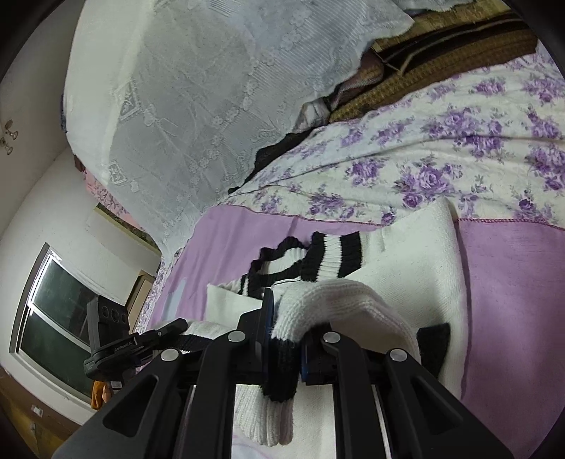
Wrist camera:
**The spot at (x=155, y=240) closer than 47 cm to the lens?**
No

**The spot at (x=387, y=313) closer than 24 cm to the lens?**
Yes

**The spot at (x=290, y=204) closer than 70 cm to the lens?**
Yes

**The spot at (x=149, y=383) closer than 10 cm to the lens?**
Yes

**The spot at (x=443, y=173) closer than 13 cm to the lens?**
No

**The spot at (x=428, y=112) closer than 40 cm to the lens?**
Yes

